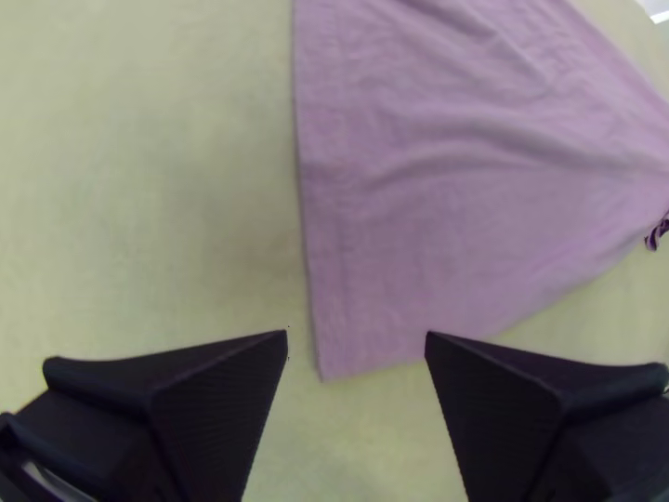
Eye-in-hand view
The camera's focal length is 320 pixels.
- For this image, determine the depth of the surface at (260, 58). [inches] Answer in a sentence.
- From the lens, the surface at (260, 58) is about 5.7 inches away.
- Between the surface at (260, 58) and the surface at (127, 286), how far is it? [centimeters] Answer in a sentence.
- The distance of the surface at (127, 286) from the surface at (260, 58) is about 13.5 centimeters.
